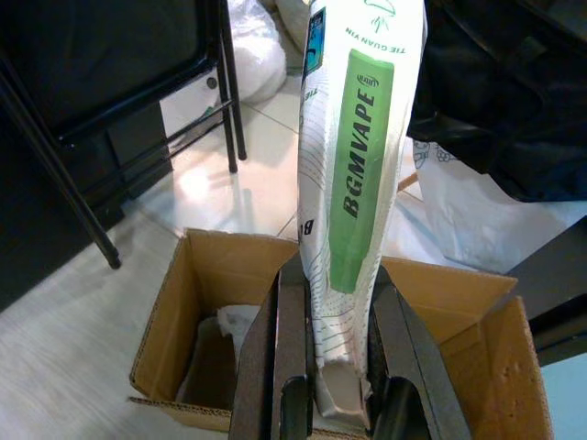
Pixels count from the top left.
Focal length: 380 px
The green label: which way does the cardboard box located at (203, 289) have to move to get there, right or left?
right

Which way in the image, up or down, should the robot move the green label to put it at the cardboard box located at (203, 289)?
down

What is the depth of the cardboard box located at (203, 289) relative to the green label, as seen from the camera: farther or closer?
farther

